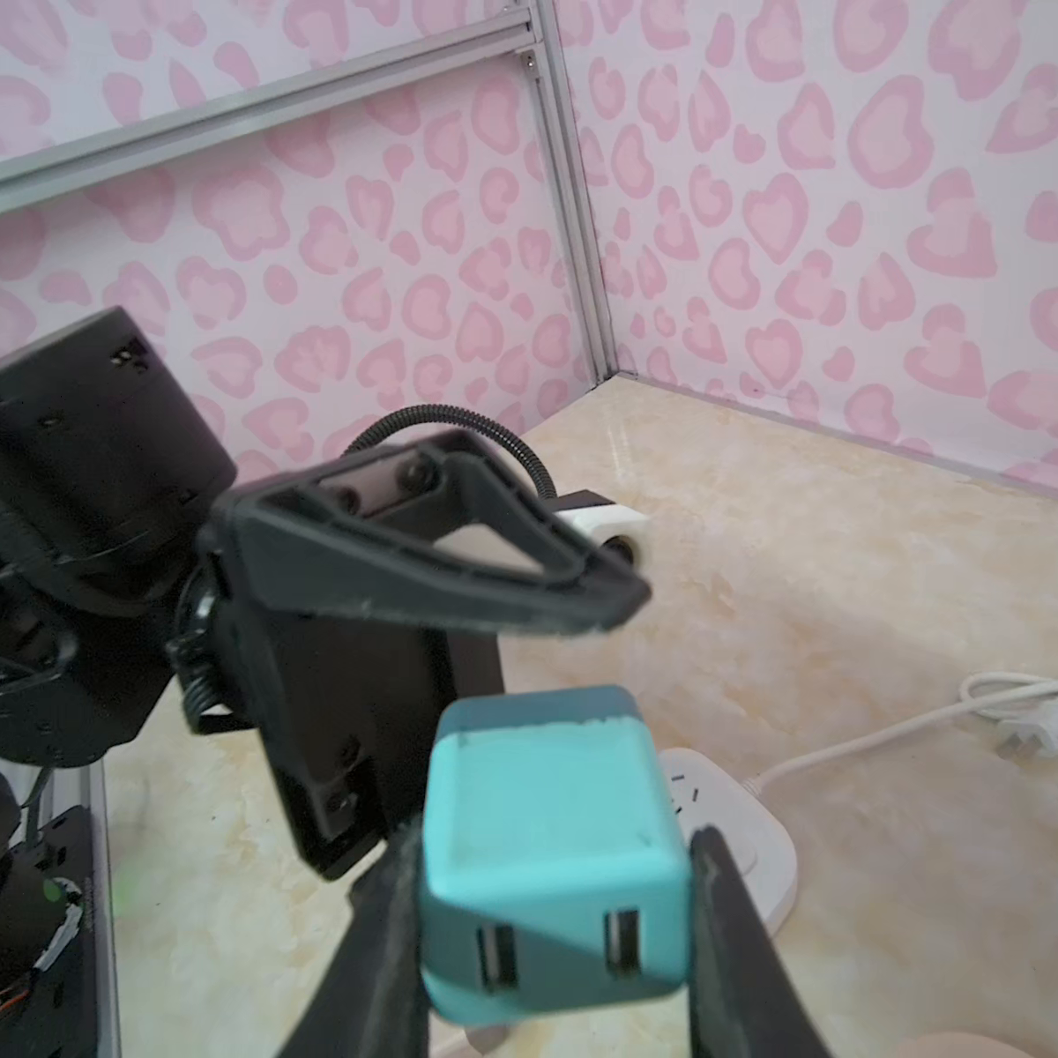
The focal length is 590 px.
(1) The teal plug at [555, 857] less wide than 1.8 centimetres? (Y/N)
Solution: N
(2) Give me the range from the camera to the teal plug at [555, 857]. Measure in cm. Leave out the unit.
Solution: 8.3
